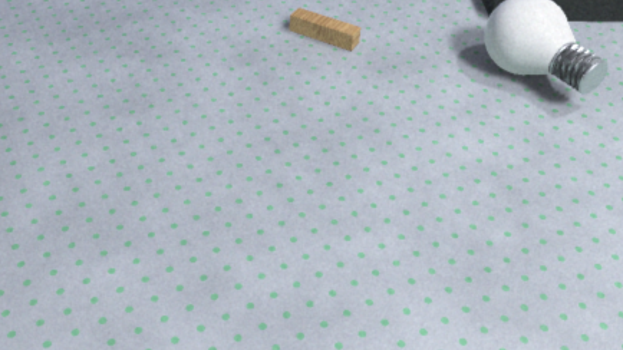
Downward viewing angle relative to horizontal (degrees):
44°
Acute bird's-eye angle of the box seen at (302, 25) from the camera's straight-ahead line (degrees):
63°
